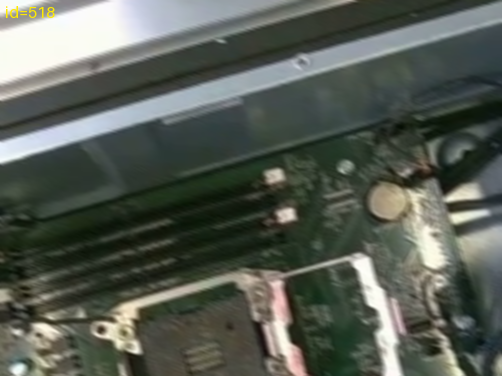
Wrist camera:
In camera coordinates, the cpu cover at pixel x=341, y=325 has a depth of 13.3 inches.
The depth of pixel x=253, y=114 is 10.6 inches.
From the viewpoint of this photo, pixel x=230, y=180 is 13.5 inches away.
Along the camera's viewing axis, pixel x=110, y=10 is 15.0 inches out.
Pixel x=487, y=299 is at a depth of 14.1 inches.
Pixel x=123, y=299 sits 13.0 inches from the camera.
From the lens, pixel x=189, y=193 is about 13.5 inches away.
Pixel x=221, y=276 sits 13.2 inches from the camera.
